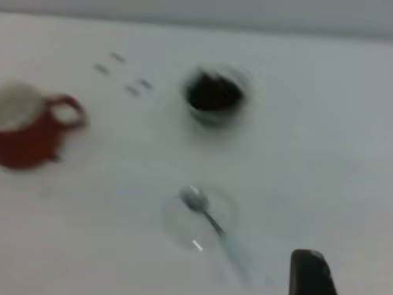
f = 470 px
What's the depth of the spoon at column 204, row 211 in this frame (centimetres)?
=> 57.3
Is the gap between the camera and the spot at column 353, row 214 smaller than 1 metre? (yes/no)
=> yes
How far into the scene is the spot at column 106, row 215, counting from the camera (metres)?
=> 0.575
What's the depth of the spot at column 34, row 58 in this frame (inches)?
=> 28.9
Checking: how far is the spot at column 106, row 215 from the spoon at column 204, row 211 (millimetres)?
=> 118
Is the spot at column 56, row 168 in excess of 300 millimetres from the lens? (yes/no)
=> yes
